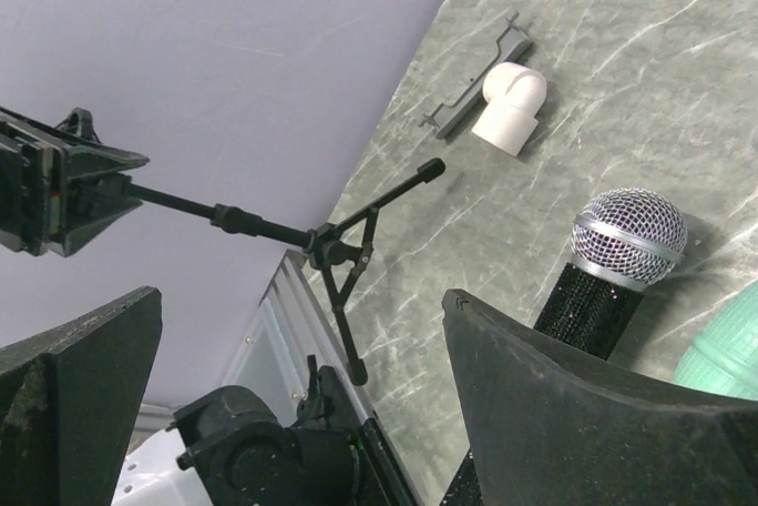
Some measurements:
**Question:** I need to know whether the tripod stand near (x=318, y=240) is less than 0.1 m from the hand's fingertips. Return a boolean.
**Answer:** False

